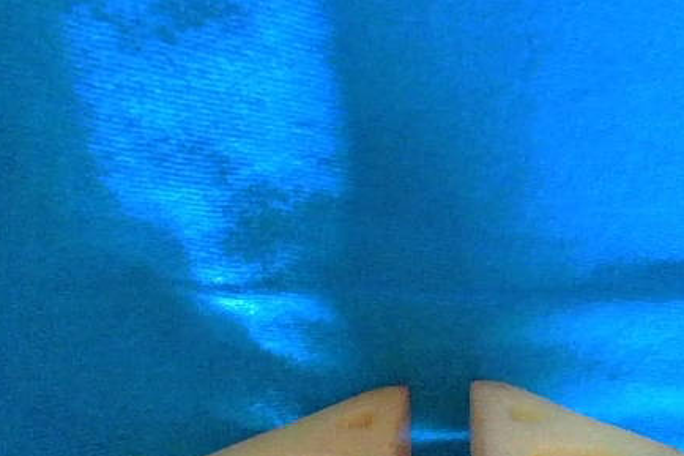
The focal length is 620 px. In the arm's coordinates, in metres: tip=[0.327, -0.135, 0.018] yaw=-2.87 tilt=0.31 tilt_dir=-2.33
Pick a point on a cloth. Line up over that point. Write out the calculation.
Cloth: at (314, 109)
Spot straight below the gripper: (441, 415)
Offset right in the image ≈ -0.017 m
Offset up in the image ≈ 0.048 m
Image right, in the arm's axes = (cos(yaw), sin(yaw)) = (cos(-2.87), sin(-2.87)) = (-0.963, -0.268)
Image up, in the arm's axes = (-sin(yaw), cos(yaw)) = (0.268, -0.963)
Move = offset right × image right + offset up × image up = -0.017 × (-0.963, -0.268) + 0.048 × (0.268, -0.963) = (0.029, -0.042) m
Goal = tip + move = (0.327, -0.135) + (0.029, -0.042) = (0.356, -0.177) m
Length of the move = √(0.029² + (-0.042)²) = 0.051 m
Lined up already (within 0.02 m)? 0.051 ≥ 0.02, so no
